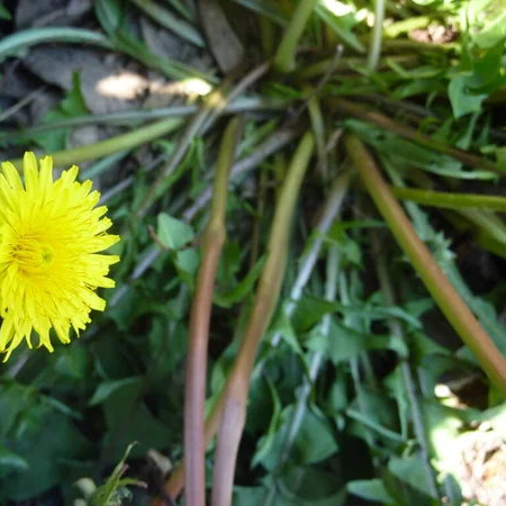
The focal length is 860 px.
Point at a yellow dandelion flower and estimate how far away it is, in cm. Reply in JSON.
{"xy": [33, 254], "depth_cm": 17.1}
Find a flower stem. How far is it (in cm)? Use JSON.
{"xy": [72, 159], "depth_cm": 21.5}
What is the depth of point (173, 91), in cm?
24.6
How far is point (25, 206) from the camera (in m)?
0.167
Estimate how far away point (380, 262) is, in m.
0.235
